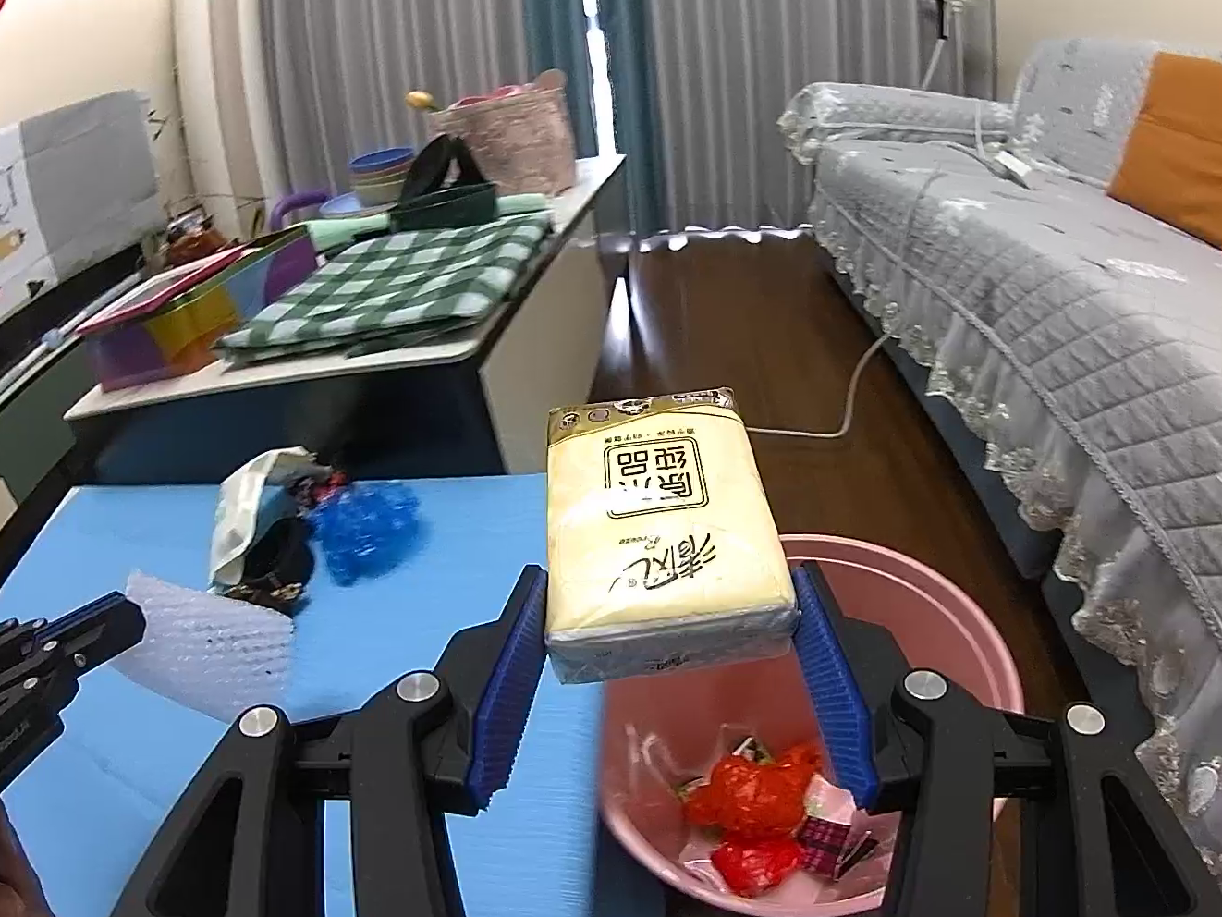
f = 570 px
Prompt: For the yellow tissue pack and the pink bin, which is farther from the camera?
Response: The pink bin sits farther back.

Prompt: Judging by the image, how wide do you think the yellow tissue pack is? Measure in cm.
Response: Approximately 5.0 centimetres.

